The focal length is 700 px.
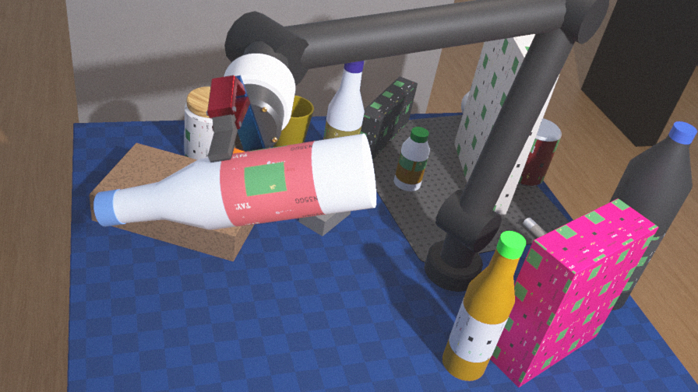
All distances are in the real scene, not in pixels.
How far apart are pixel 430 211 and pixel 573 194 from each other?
4.741 feet

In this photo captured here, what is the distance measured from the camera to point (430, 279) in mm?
1070

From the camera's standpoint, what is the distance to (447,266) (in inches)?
41.49

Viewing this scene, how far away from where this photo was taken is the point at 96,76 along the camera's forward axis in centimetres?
154.0

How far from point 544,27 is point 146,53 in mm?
970

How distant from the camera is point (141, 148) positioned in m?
1.138

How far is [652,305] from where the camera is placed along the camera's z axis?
211.0 cm

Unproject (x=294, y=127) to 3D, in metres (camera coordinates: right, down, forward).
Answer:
(-0.094, -0.120, 1.222)

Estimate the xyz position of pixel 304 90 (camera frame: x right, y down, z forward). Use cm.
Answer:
(-10.9, -25.6, 171.0)

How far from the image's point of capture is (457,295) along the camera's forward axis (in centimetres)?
106.2

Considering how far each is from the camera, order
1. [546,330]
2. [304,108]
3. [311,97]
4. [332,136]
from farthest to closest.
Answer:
[311,97] → [304,108] → [332,136] → [546,330]

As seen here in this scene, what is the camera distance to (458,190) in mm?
1026

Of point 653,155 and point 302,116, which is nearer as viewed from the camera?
point 653,155

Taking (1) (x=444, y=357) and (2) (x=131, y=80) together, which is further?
(2) (x=131, y=80)

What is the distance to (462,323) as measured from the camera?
2.932 ft

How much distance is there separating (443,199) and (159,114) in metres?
0.758

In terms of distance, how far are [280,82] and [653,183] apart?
21.79 inches

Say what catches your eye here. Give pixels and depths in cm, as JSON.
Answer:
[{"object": "bottle", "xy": [413, 160], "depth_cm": 119.9}, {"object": "box", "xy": [388, 114], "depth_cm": 126.7}]
